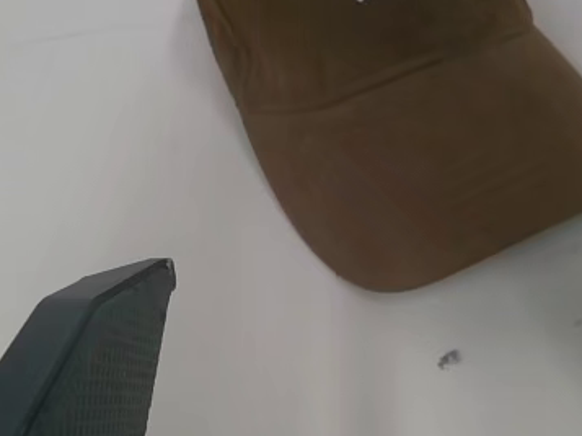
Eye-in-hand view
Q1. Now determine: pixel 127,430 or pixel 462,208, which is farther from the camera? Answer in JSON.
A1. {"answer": "pixel 462,208"}

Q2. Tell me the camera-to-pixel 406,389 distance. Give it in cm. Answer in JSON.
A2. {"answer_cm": 21.8}

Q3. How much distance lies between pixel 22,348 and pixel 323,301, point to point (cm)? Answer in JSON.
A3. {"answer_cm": 18.4}

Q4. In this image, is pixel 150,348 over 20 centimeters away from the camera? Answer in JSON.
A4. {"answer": false}

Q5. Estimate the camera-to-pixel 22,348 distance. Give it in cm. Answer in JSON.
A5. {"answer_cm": 7.1}

